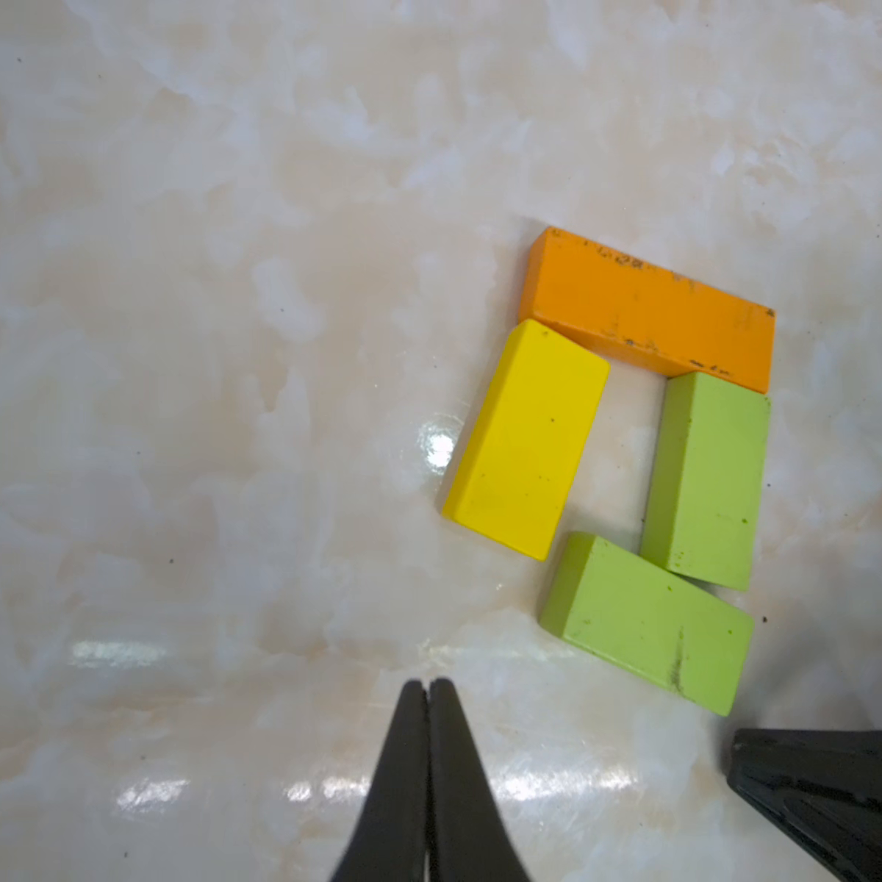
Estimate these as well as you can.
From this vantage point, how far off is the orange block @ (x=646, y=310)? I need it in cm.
about 15.5 centimetres
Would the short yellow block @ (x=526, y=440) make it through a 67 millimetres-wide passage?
yes
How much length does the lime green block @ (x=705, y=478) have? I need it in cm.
about 5.9 centimetres
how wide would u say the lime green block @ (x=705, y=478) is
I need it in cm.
about 3.3 centimetres
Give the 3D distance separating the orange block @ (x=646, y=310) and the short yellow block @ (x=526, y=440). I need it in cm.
about 5.7 centimetres
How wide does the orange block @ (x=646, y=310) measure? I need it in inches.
about 1.2 inches
